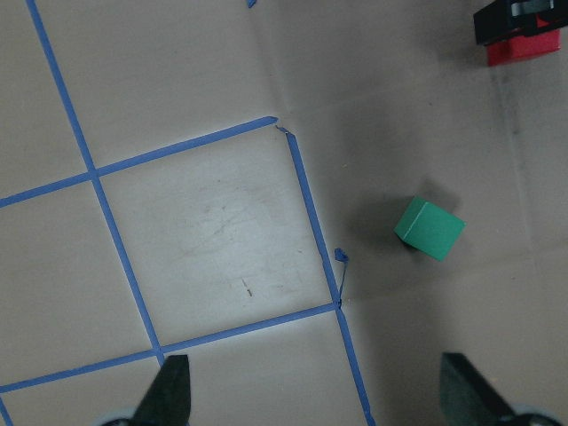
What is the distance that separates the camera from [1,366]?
1.780ft

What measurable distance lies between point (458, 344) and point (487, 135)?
25.5 cm

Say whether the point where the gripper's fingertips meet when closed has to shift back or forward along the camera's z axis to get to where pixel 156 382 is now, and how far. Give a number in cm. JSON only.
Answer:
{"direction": "back", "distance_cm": 3.5}

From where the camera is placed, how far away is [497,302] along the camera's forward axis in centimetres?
49.7

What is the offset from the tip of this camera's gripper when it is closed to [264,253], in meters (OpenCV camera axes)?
(-0.038, -0.011, 0.339)

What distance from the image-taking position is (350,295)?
0.504 metres

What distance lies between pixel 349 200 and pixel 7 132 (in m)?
0.412

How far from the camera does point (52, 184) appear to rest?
19.49 inches

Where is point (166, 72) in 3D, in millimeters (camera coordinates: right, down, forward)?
(-136, -161, 466)

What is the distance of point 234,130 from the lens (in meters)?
0.475

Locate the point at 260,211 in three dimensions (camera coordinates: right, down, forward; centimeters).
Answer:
(-3.1, -0.4, 49.0)

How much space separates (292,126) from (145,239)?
224 mm

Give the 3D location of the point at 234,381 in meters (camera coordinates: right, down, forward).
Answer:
(-0.067, 0.215, 0.531)

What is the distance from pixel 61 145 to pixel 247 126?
8.73 inches

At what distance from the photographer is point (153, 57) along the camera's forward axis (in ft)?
1.523

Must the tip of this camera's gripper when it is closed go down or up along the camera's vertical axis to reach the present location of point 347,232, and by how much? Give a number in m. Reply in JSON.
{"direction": "up", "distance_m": 0.037}

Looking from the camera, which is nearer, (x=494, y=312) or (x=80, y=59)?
(x=80, y=59)

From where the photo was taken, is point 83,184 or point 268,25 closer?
point 268,25

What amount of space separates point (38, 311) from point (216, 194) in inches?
11.01

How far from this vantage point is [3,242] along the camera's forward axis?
1.678ft

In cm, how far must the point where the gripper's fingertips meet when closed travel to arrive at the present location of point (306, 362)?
38.5

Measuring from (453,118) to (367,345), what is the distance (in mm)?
289

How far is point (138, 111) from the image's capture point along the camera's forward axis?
18.72 inches

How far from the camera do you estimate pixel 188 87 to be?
1.536 ft
